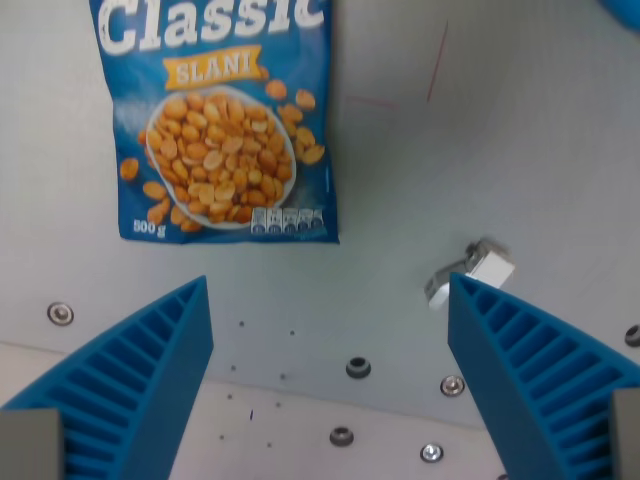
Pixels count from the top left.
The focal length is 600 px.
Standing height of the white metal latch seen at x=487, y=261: 21 mm
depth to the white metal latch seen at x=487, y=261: 378 mm
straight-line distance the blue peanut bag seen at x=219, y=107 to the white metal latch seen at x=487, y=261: 187 mm
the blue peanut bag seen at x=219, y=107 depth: 331 mm
